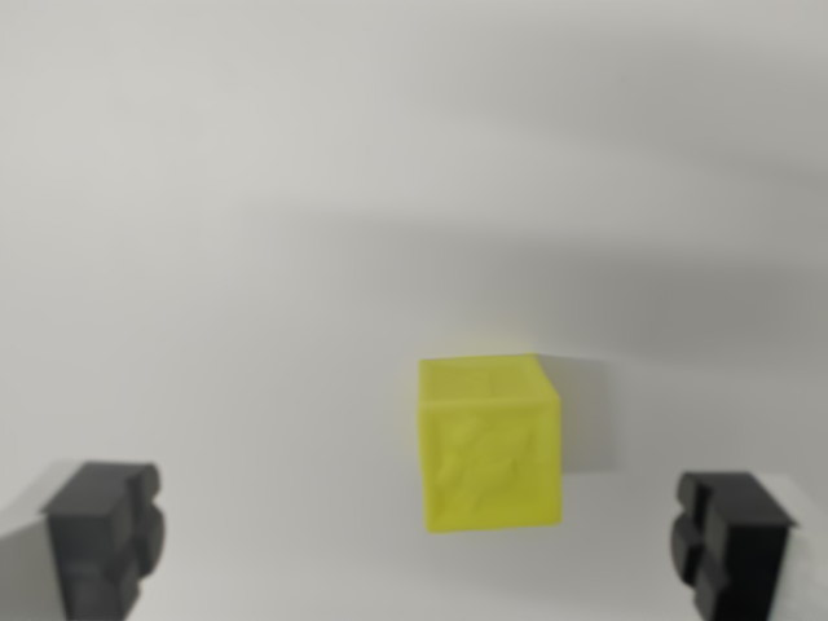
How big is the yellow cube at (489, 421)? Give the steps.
Physical size ≈ 7.0 cm
Endpoints: (486, 357), (495, 527)
Size in the image = √((495 − 486)² + (527 − 357)²) = 170 px
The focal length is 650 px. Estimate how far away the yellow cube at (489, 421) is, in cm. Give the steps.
Depth = focal length × physical size ÷ size in the image = 650 × 7.0 ÷ 170 = 26.8 cm
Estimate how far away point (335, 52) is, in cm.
26.3
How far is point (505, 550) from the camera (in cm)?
31.8
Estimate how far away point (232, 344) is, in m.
0.291
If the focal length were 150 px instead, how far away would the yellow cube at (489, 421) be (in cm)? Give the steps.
Depth = focal length × physical size ÷ size in the image = 150 × 7.0 ÷ 170 = 6.2 cm
